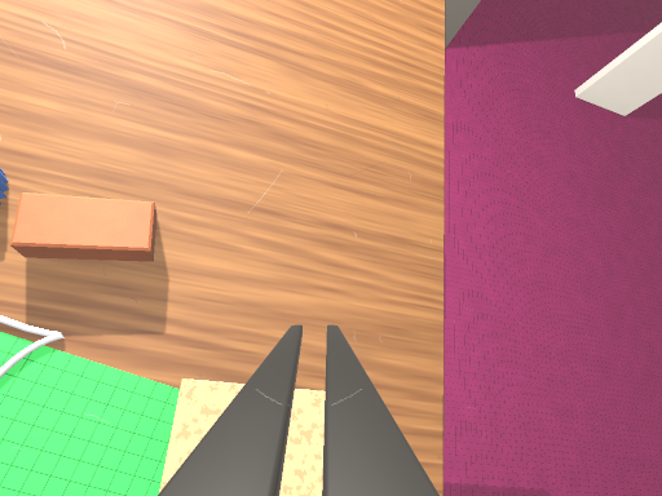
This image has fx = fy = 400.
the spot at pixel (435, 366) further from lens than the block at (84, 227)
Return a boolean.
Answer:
true
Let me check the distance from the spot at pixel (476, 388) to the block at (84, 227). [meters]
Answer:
approx. 1.393 m
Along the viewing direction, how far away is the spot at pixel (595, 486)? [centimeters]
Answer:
approx. 139.3 cm
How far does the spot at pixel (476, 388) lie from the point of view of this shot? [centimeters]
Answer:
approx. 136.9 cm
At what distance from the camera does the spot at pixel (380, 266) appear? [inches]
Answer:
approx. 12.3 in
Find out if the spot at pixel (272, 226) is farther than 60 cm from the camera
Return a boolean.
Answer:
false
